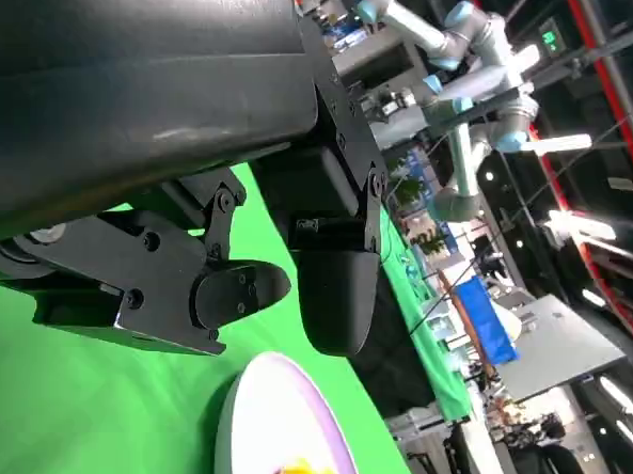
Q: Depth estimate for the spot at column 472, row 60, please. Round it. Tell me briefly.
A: Depth: 1.9 m.
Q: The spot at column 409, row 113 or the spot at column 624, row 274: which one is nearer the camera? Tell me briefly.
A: Closer: the spot at column 409, row 113
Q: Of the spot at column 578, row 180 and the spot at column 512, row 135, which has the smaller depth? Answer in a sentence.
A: That's the spot at column 512, row 135.
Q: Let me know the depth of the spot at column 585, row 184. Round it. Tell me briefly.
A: 5.1 m, roughly.
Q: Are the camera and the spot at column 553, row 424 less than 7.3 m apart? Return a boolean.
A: True
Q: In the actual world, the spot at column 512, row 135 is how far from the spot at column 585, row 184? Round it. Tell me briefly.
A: Straight line: 4.3 m.
